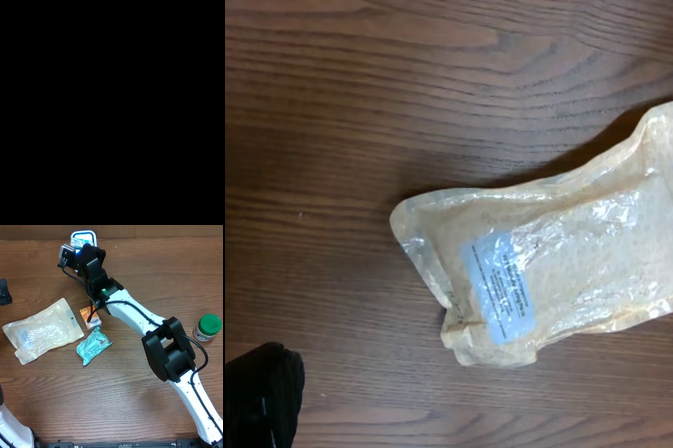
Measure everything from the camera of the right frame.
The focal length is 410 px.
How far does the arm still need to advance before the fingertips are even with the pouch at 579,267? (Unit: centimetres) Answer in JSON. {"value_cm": 15.8}
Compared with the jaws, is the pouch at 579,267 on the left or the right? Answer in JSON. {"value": "right"}
